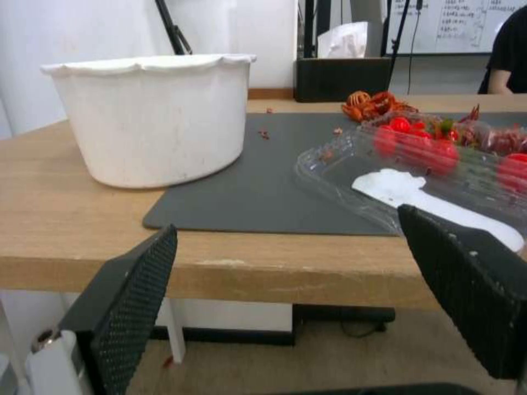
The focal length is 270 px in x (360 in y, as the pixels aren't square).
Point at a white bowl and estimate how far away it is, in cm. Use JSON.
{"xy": [158, 121], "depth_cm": 23.8}
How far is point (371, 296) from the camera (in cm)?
16.9
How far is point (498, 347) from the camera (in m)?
0.071
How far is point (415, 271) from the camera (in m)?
0.164
